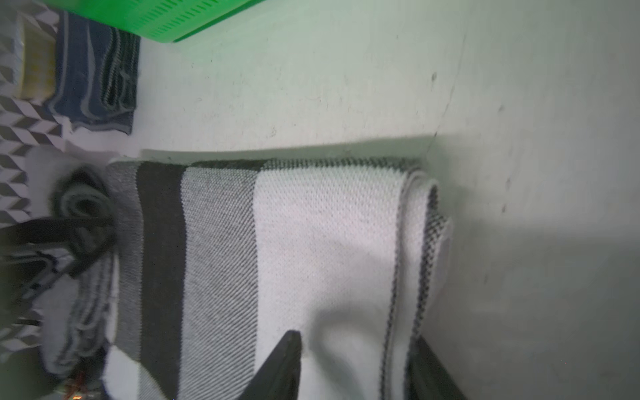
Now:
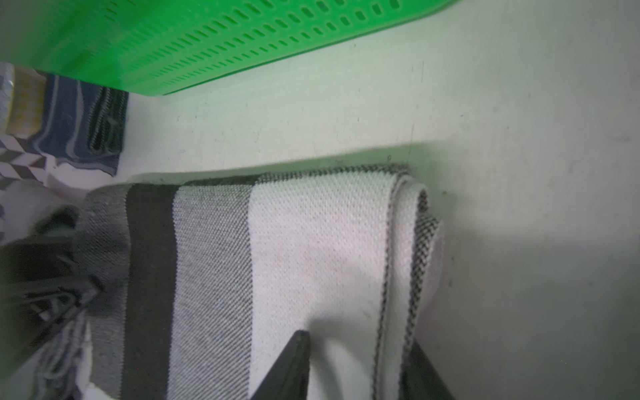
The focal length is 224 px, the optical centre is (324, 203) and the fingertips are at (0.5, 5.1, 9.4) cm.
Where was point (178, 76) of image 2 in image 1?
[187, 11]
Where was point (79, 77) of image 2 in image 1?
[87, 15]
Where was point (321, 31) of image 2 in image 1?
out of view
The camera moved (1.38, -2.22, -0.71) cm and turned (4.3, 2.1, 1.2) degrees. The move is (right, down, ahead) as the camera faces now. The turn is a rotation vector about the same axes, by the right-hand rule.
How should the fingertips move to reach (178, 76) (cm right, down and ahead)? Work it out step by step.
Match in image 1: (187, 11)
Lens distortion: small
Corrected for the turn = (187, 11) rotated by (-4.3, -2.1, -1.2) degrees = (180, 37)
Parallax in y = 37 − 76 = -39 px
Pixels from centre = 37 − 203 = -166 px
Depth = (focal length × move down − pixels from centre × move ahead) ÷ parallax = (224 × (-2.22) − (-166) × (-0.71)) ÷ (-39) = (-497.28 − 117.86) ÷ (-39) = -615.14 ÷ (-39) = 15.8 cm
Right of the camera ≈ -10.3 cm
Down from the camera ≈ -8.4 cm
From the fingertips = (right, down, depth) − fingertips = (-10.3, -8.4, 15.8) − (0.5, 5.1, 9.4) = (-10.8, -13.5, 6.4) cm
Between the fingers? no
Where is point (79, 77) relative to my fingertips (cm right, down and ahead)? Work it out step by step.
Match in image 1: (87, 15)
Lens distortion: small, but non-square pixels can throw off triangulation
Depth ≈ 17.6 cm
Right of the camera ≈ -19.3 cm
Down from the camera ≈ -9.3 cm
From the fingertips = (right, down, depth) − fingertips = (-19.3, -9.3, 17.6) − (0.5, 5.1, 9.4) = (-19.8, -14.4, 8.2) cm
Between the fingers? no
